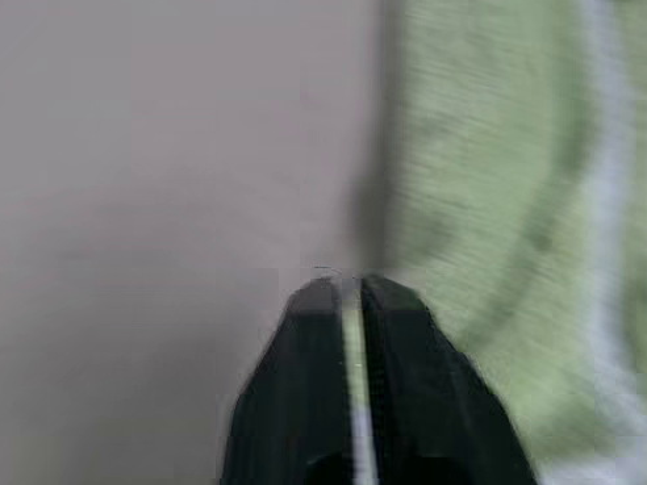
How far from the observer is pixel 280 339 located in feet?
0.253

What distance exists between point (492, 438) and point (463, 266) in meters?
0.089

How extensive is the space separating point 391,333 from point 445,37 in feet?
0.496

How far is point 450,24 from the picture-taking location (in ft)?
0.645

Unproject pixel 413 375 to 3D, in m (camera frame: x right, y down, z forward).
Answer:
(0.012, 0.018, 0.069)

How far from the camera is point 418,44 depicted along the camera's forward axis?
0.623ft

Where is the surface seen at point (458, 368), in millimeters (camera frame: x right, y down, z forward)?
(18, 17, 71)

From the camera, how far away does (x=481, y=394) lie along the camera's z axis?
0.224 feet

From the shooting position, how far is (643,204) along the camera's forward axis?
0.185 m

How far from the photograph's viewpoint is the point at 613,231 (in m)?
0.176

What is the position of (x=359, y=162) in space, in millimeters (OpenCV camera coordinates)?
(13, -30, 195)

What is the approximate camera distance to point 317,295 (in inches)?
3.47

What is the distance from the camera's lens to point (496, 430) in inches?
2.53

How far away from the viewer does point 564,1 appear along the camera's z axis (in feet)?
0.748
